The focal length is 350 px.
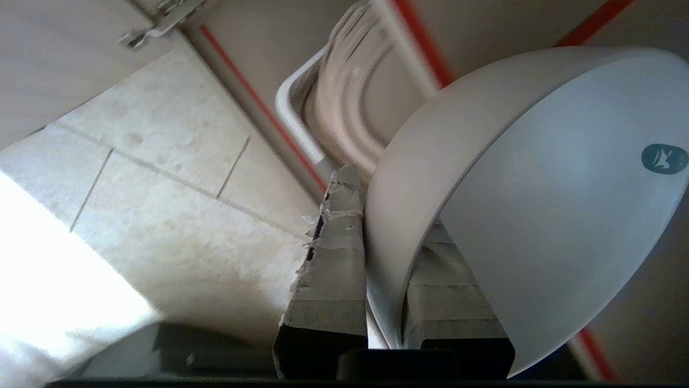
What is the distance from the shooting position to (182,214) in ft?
2.038

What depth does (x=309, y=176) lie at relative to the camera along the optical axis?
53.7cm

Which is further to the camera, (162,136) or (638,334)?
(162,136)

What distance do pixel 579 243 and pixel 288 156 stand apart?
17.21 inches

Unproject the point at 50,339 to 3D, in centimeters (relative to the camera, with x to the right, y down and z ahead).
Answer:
(-50.9, 24.2, 60.0)

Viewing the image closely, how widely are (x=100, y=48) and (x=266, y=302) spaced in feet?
1.641

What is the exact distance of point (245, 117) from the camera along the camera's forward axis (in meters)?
0.509

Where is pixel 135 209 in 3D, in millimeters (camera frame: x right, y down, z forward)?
(-360, 19, 599)

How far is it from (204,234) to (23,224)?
10.84 inches

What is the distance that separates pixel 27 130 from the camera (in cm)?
47.9

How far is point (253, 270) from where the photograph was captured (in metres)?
0.677

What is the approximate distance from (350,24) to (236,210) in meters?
0.453

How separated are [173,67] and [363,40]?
1.430ft

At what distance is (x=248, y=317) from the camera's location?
27.28 inches

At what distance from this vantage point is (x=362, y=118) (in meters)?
0.266

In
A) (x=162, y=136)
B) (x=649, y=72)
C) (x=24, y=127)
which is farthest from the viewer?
(x=162, y=136)

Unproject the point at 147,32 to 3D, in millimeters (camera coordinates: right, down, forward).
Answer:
(-229, -192, 402)

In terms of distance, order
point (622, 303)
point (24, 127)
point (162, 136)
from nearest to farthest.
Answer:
point (622, 303)
point (24, 127)
point (162, 136)

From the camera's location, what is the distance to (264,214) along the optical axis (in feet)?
2.160

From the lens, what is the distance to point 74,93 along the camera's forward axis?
0.450m

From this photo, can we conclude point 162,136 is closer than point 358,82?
No

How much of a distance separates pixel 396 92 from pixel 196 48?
376 mm

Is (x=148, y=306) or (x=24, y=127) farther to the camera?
(x=148, y=306)
